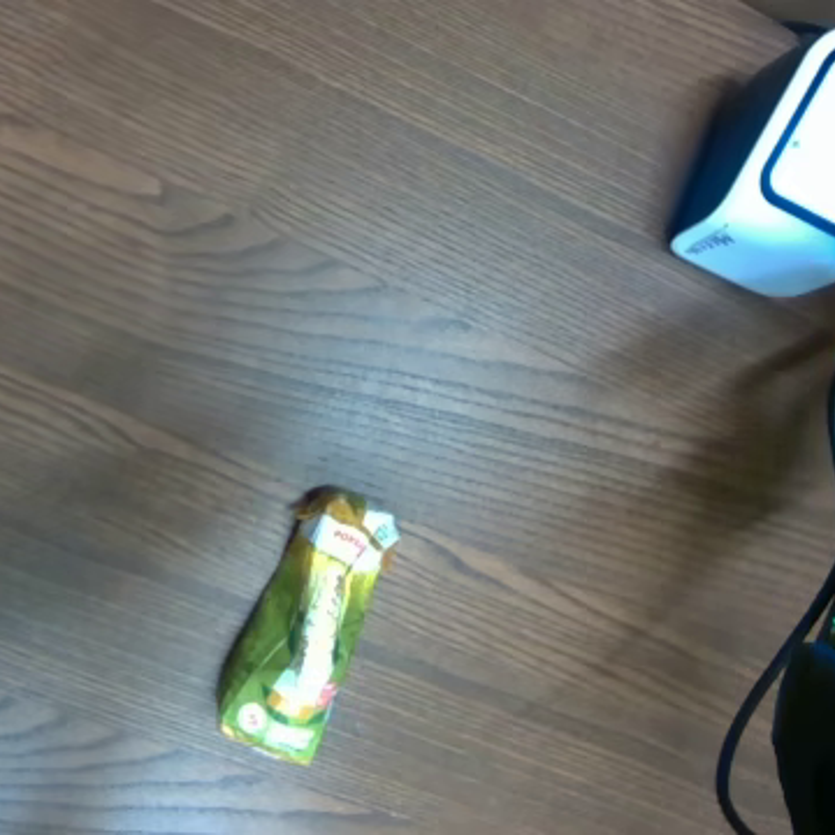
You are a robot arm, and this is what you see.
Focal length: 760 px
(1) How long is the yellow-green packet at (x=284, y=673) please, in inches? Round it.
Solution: 5 in
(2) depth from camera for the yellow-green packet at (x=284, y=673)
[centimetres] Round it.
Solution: 38 cm
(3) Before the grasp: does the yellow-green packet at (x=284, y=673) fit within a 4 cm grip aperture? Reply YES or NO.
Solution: NO
